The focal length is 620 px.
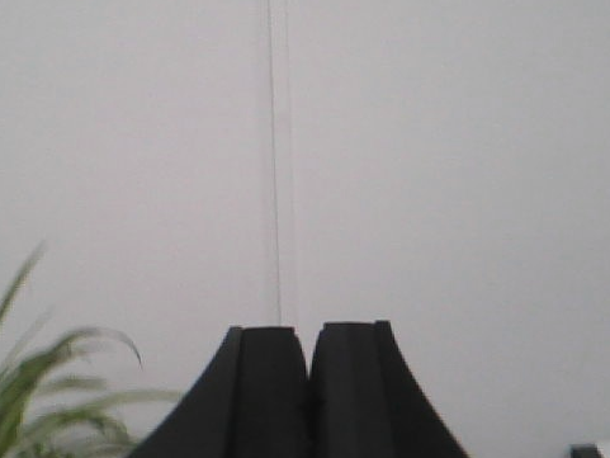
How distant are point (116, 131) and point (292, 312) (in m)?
0.383

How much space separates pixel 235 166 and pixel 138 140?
150 mm

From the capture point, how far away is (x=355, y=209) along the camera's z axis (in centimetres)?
97.1

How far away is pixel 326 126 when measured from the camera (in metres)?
0.970

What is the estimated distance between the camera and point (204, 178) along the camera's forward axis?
0.945 m

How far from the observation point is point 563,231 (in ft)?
3.318

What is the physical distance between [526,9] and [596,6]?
12.3cm

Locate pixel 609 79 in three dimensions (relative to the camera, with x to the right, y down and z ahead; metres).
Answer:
(0.504, -0.248, 1.030)

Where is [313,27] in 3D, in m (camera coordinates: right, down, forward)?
(0.014, -0.318, 0.974)

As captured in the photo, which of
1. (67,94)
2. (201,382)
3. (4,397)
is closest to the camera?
(201,382)

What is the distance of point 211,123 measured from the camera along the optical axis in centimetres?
95.0

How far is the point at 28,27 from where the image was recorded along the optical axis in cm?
92.8

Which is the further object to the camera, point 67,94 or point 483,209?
point 483,209

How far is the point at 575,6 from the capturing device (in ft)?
3.369

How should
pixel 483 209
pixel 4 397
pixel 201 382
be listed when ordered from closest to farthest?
pixel 201 382 < pixel 4 397 < pixel 483 209

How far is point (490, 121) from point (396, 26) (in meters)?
0.215

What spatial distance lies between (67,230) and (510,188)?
68.9cm

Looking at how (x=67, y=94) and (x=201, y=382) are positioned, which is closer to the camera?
(x=201, y=382)

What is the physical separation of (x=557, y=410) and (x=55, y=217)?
83.0 cm

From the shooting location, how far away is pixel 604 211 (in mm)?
1021

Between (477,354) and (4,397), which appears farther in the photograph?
(477,354)

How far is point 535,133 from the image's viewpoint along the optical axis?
1.011m

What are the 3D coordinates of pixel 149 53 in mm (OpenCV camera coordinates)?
(-238, -268, 945)
